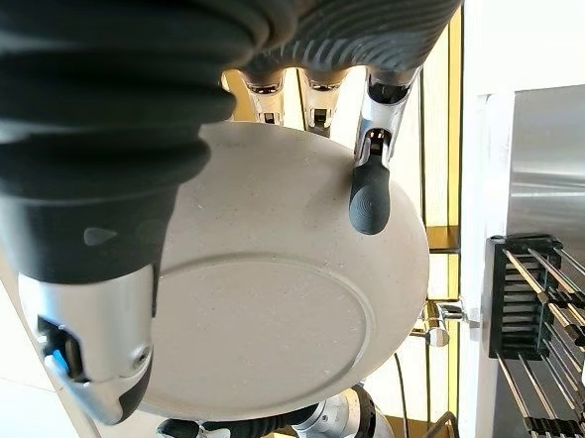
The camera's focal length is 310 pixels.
**Question:** How much distance separates the camera from the point at (101, 310) (inches)?
**Answer:** ~2.7 inches

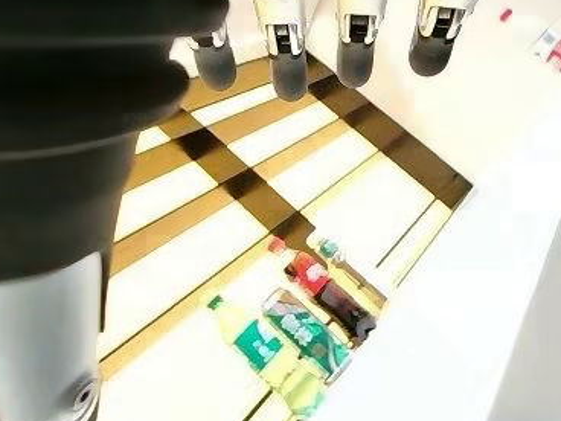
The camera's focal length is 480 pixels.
**Question:** How much distance separates the camera from the point at (301, 80) (inches)?
**Answer:** ~7.1 inches

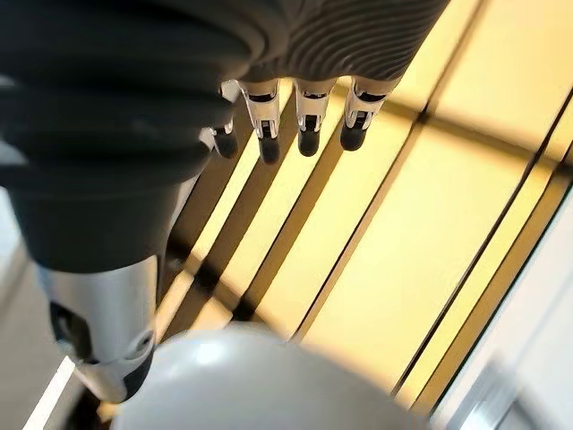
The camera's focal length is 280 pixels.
**Question:** How much distance separates the camera from the point at (160, 242) (inches)?
**Answer:** ~2.8 inches

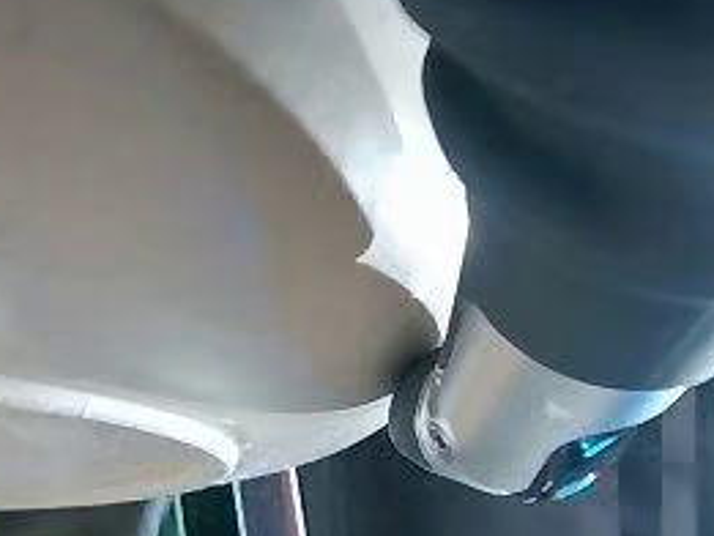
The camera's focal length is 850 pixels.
**Question:** How much distance separates the camera from the point at (644, 45) (inches)?
**Answer:** ~2.7 inches

